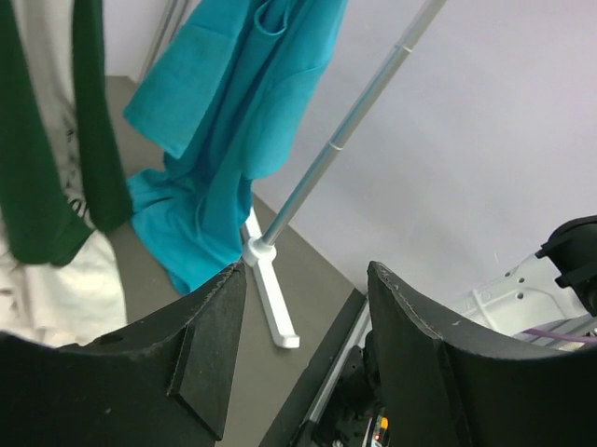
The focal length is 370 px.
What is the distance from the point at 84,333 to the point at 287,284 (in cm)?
34.1

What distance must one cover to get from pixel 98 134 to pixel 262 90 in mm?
182

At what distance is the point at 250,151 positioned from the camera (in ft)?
1.349

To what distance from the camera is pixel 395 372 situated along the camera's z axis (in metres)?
0.101

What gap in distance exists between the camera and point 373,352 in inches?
18.85

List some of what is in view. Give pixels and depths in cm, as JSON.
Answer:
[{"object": "hanging teal sock", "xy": [223, 121], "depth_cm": 44.8}]

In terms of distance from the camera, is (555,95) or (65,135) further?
(555,95)

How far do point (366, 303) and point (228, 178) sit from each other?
1.414ft

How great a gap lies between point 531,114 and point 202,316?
662mm

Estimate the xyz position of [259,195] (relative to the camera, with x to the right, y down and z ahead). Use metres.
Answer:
(-0.098, -0.065, 0.822)

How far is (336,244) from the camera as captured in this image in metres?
0.796

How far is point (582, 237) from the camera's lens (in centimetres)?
37.8

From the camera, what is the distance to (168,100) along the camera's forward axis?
37.6 centimetres

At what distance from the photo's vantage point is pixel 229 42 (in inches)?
13.38

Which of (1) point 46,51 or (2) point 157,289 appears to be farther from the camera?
(2) point 157,289

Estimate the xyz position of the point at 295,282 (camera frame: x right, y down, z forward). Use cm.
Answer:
(-1.5, 10.8, 67.1)

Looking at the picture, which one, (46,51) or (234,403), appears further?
(234,403)

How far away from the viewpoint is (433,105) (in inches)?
25.09
